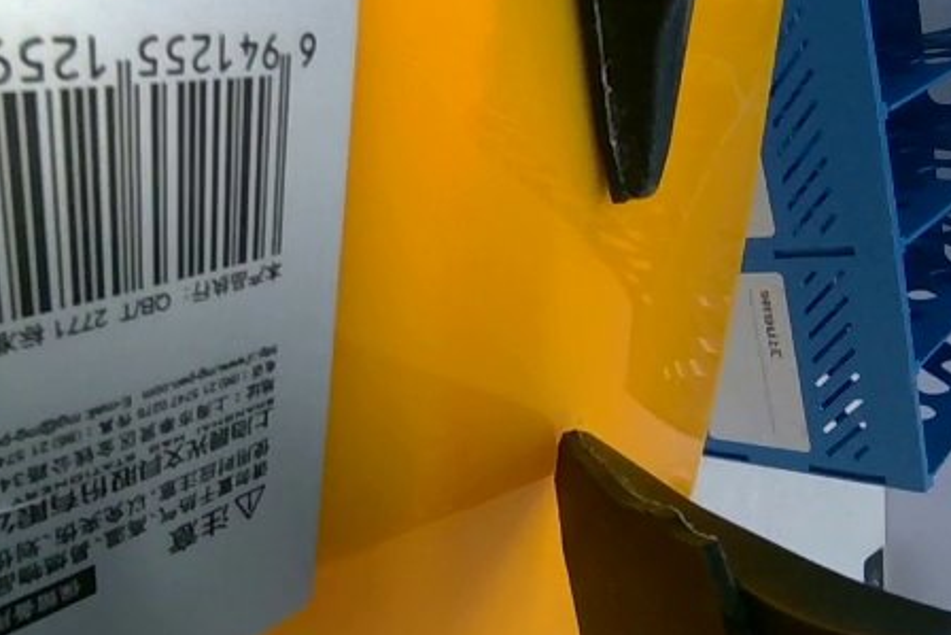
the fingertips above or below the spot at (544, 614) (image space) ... above
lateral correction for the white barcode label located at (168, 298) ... 0.5in left
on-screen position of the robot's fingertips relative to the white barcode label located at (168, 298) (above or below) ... below
